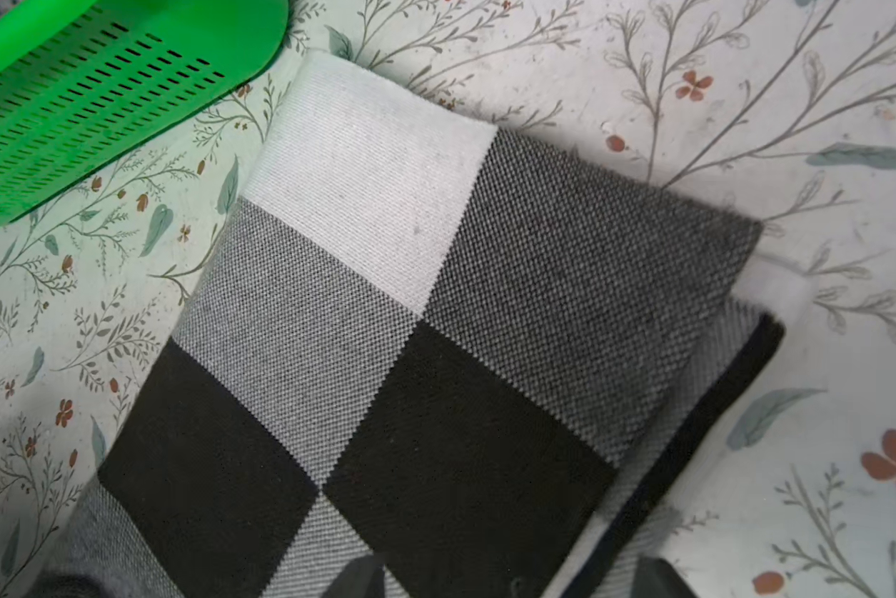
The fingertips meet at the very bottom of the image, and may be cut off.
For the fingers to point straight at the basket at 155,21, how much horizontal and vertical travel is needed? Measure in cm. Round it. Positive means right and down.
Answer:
[-17, -10]
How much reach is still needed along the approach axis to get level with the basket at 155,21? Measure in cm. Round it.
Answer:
19
